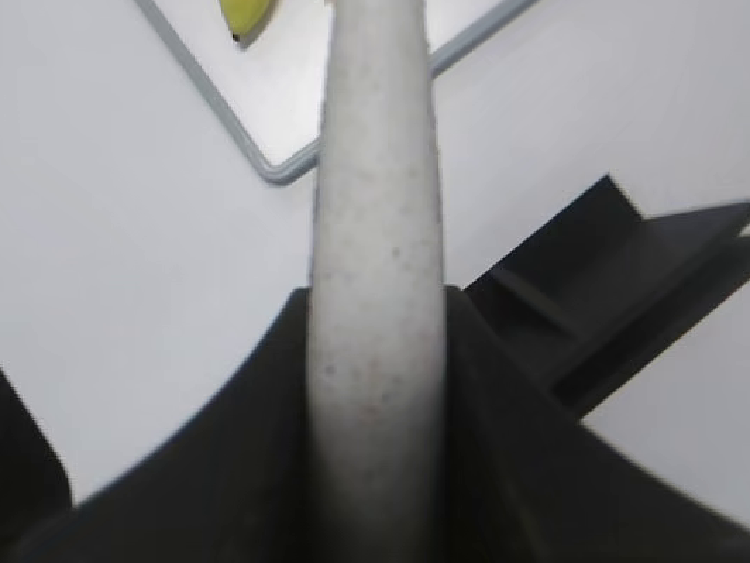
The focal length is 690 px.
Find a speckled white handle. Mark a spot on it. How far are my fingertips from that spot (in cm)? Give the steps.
Where the fingertips would meet: at (378, 343), depth: about 12.1 cm
Speckled white handle: at (377, 301), depth: about 8.6 cm
Ahead = object depth - fingertip depth = 8.6 - 12.1 = -3.5 cm
Right of the fingertips: about 0.0 cm
Down from the fingertips: about -1.3 cm
Straight-line distance = sqrt(ahead^2 + right^2 + down^2) = sqrt((-3.5)^2 + 0.0^2 + (-1.3)^2) = 3.7 cm
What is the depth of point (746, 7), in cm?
37.9
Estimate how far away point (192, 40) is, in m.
0.380
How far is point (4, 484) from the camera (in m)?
0.372
